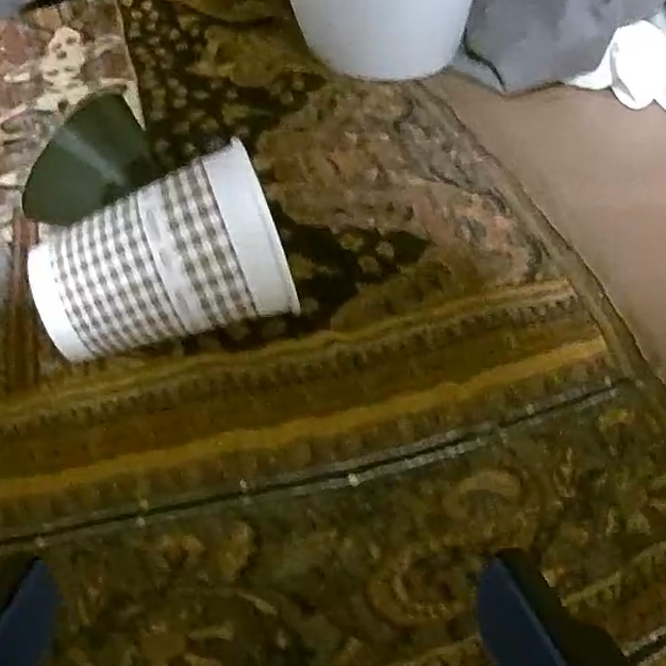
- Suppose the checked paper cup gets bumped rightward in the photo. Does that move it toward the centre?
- yes
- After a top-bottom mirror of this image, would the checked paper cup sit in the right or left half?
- left
